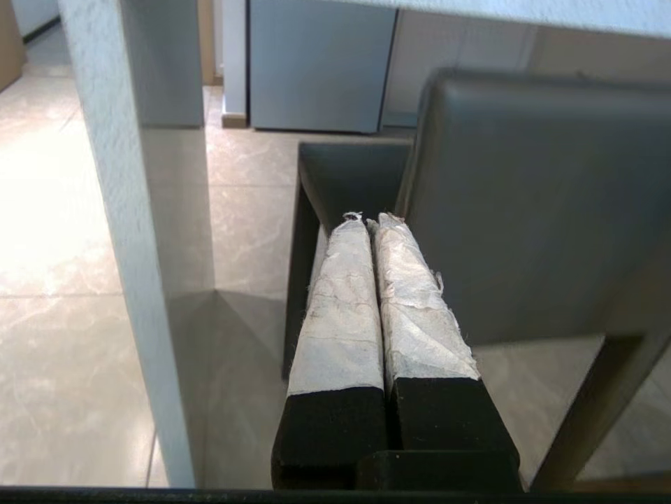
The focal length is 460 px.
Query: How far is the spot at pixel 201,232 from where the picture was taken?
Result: approximately 35.1 inches
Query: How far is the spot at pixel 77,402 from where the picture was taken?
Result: approximately 37.1 inches
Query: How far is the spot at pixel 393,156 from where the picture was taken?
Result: approximately 28.2 inches
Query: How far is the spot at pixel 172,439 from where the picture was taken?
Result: approximately 25.2 inches
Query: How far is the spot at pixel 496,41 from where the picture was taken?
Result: approximately 85.3 inches
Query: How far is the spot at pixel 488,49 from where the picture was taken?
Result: approximately 86.0 inches
